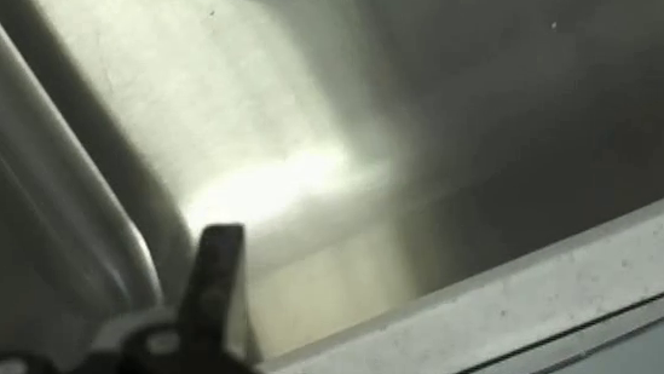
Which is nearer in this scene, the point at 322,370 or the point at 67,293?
the point at 322,370

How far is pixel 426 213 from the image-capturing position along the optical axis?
1.537 ft

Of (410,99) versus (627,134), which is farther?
(410,99)

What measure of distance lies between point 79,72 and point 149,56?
3.9 cm

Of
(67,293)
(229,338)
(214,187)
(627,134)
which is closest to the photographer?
(229,338)

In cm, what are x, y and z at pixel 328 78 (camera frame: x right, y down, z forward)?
(-0.2, -6.0, 48.2)

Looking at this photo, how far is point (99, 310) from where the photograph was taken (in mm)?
488

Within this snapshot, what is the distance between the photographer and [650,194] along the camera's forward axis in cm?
36.8

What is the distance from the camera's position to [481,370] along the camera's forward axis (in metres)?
0.375

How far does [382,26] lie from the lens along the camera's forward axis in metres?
0.471

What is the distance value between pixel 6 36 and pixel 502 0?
25.9cm

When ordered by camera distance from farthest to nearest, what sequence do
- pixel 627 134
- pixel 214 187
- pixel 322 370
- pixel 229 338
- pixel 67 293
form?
pixel 214 187 → pixel 67 293 → pixel 627 134 → pixel 322 370 → pixel 229 338

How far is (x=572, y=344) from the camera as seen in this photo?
1.209 ft

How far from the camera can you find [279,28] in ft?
1.545

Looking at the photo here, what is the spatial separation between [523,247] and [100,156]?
240 millimetres

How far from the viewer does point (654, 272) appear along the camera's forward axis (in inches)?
14.15

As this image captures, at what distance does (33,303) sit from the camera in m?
0.442

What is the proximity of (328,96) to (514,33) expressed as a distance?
105 millimetres

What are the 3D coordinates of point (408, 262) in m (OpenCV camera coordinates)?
(0.035, 0.035, 0.415)

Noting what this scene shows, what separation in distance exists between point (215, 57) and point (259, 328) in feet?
0.491

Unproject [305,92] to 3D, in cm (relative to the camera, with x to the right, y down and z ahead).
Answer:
(-1.5, -5.2, 48.6)

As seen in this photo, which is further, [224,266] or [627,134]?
[627,134]

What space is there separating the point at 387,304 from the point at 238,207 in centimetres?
15.5
